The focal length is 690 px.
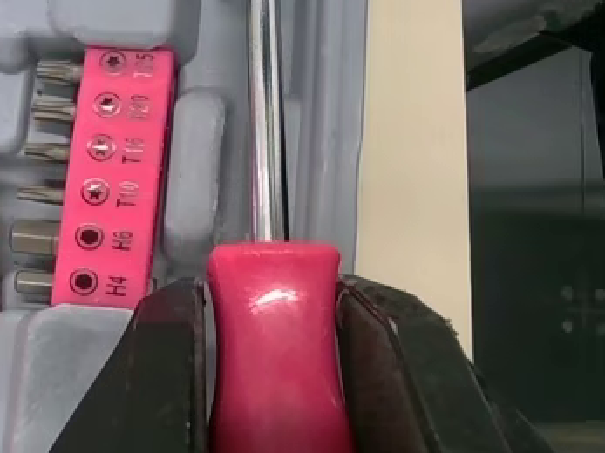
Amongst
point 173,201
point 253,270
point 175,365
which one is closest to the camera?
point 175,365

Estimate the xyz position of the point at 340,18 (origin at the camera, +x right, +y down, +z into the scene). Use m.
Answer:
(0.007, -0.038, 0.130)

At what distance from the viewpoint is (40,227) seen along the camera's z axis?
0.384ft

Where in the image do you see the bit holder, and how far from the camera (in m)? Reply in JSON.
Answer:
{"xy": [119, 171], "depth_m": 0.118}

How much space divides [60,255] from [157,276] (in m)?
0.02

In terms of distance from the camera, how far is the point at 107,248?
0.12 meters

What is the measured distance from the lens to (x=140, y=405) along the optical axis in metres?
0.07

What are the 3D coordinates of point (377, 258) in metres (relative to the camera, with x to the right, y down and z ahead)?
(0.015, 0.007, 0.142)

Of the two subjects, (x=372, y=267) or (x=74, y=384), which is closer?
(x=74, y=384)

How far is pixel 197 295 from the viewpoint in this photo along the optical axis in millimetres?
90

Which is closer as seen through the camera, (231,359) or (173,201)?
(231,359)

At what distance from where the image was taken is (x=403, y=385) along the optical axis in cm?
7.1

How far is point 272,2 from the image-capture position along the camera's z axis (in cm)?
12.0

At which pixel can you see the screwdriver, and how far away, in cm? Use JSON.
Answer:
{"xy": [258, 93], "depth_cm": 11.6}

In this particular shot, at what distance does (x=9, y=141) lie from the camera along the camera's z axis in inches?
4.80

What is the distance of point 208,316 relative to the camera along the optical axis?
0.317ft

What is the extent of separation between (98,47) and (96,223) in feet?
0.10
